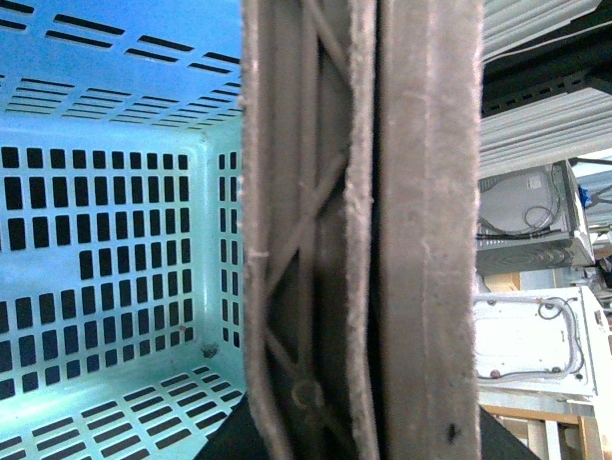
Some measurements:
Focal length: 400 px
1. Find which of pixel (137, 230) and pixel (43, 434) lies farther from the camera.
pixel (137, 230)
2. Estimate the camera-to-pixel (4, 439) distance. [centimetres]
24.3 centimetres
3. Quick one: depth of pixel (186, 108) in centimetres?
24.6 centimetres
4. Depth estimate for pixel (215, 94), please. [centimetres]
22.3 centimetres
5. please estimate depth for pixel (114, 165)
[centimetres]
28.3 centimetres
